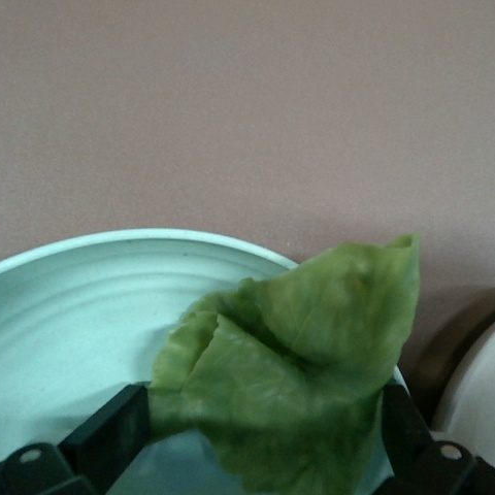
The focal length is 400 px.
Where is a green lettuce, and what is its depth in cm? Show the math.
Pixel: (293, 376)
Edges: (182, 316), (388, 382)
Span in the image = sqrt((388 - 182)^2 + (382 - 316)^2) = 216 px
Actual span: about 7.7 cm
Distance = focal length * actual span / span in the image = 400 * 7.7 / 216 = 14.3 cm
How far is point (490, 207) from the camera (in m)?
0.213
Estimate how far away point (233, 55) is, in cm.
17.0
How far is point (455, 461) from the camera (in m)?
0.101
